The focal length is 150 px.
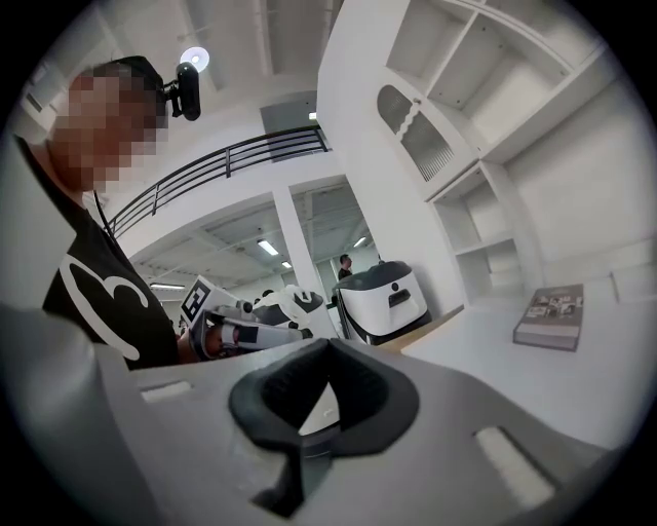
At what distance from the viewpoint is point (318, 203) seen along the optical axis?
2964mm

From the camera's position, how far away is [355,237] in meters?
4.57

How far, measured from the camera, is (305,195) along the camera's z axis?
2.40 m

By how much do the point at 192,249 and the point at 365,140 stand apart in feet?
11.92

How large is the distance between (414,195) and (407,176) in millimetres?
155

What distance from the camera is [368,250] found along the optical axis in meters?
4.66

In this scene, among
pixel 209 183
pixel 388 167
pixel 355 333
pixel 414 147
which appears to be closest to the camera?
pixel 414 147

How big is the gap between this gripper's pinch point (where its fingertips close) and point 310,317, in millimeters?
796

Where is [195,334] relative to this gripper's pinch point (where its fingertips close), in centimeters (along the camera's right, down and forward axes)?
(-15.8, 3.8, 4.0)

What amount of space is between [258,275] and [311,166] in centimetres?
369.1

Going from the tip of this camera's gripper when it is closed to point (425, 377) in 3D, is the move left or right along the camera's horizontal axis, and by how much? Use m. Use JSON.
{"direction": "right", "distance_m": 0.050}

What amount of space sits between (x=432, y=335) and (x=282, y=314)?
714 millimetres

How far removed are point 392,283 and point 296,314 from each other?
620 mm

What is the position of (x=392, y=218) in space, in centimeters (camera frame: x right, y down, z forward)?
(58.5, -39.5, 134.1)

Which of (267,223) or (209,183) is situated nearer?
(209,183)

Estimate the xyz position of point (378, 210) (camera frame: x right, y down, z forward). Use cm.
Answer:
(51.8, -53.8, 154.8)

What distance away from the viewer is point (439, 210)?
0.59 metres

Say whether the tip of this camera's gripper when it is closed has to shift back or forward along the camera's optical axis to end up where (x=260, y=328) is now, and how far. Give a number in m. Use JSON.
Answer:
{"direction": "forward", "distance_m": 0.054}

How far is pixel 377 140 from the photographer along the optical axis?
1.13 metres

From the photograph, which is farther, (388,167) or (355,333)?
(388,167)

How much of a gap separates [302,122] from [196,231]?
285.4 cm

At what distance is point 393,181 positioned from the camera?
3.754 ft

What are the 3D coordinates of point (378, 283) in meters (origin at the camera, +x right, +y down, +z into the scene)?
(0.307, 0.136, 0.938)

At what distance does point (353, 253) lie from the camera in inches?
181.15

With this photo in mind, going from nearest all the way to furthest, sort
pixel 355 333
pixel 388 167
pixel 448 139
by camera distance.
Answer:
pixel 448 139 < pixel 355 333 < pixel 388 167

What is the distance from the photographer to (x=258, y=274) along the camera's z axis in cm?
456.5

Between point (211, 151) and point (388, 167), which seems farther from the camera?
point (211, 151)
